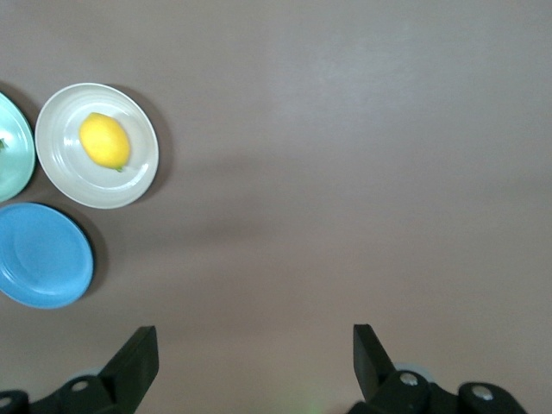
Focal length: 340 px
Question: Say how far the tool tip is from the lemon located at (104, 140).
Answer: 432 millimeters away.

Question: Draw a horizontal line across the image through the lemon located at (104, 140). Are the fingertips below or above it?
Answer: In the image, the fingertips are below the lemon located at (104, 140).

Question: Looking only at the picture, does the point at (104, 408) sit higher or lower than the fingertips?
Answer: The point at (104, 408) is lower in the picture.

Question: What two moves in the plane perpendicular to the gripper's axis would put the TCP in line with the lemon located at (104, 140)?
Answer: Move the gripper 239 millimeters to the left and 121 millimeters up.

